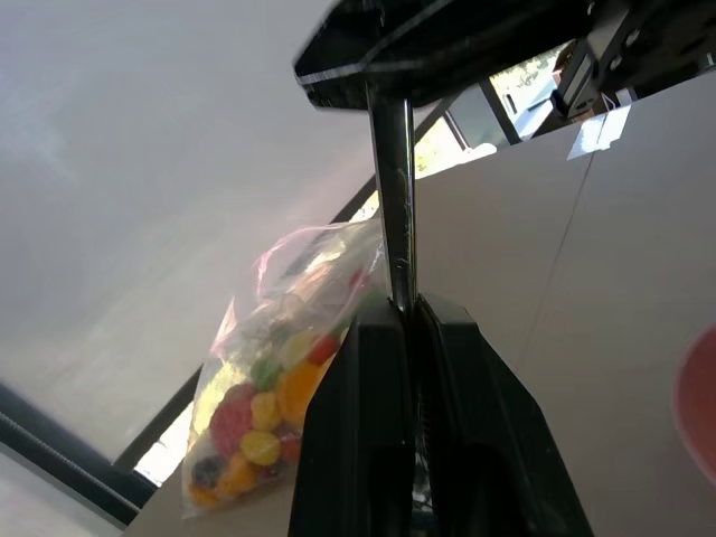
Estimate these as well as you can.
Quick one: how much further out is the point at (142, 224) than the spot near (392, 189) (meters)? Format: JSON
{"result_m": 0.615}
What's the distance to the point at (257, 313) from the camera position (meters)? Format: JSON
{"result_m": 0.493}
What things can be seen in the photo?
Gripper, dark utensil, bag of colorful items, table, pink object, windows
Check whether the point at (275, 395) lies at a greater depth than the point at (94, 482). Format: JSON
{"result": false}
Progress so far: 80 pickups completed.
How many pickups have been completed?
80 pickups have been completed.
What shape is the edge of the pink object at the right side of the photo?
Curved and rounded
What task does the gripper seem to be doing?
Holding a shiny metal-stemmed utensil
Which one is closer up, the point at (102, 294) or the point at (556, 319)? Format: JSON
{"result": "point at (556, 319)"}
